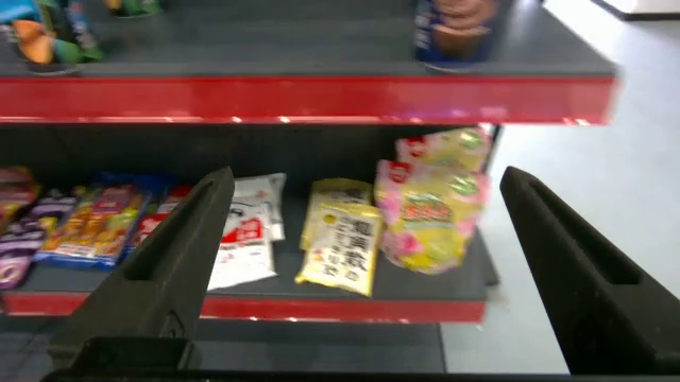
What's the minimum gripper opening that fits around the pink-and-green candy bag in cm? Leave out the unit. 15.3
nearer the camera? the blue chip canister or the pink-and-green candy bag blue chip canister
